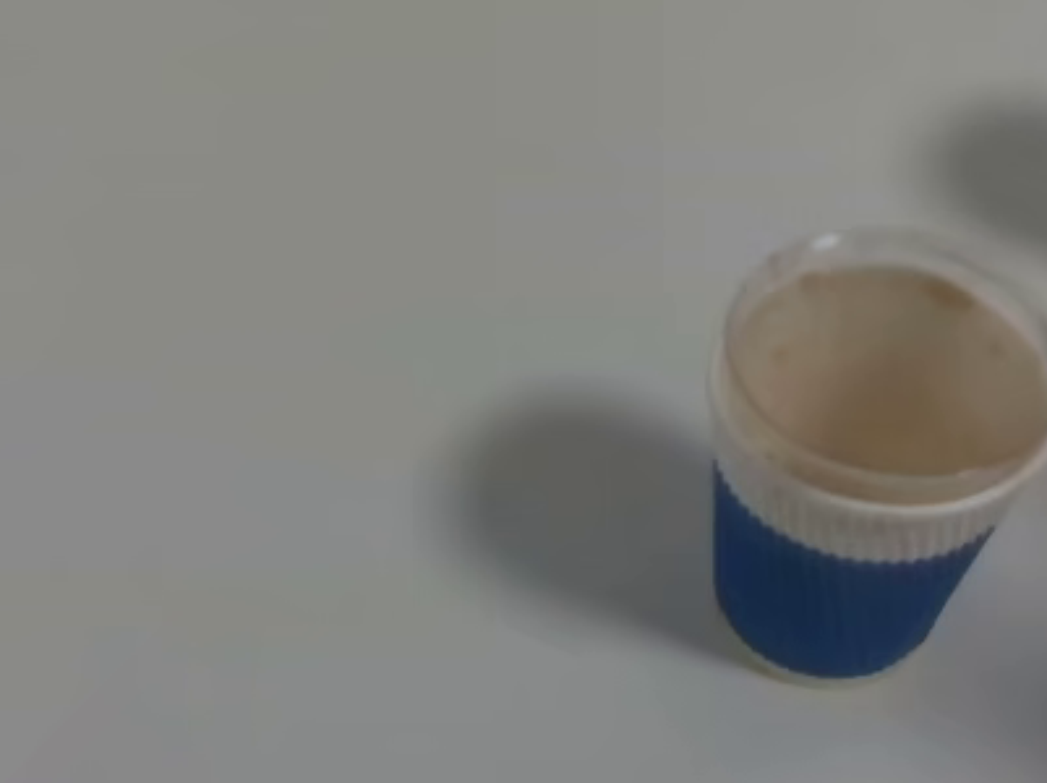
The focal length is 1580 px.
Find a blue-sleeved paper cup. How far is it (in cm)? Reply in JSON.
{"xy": [875, 481], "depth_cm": 32.7}
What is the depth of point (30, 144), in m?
0.544
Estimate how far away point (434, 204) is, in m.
0.521
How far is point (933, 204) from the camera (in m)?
0.516
